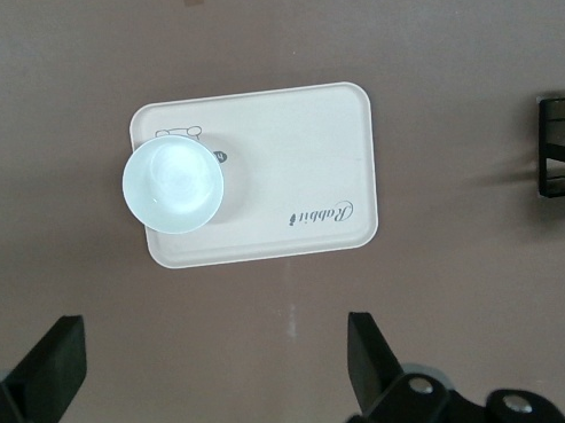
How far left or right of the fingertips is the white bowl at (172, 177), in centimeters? 8.4 centimeters left
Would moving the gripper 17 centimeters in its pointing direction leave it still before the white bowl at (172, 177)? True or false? true
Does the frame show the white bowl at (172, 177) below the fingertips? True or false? false
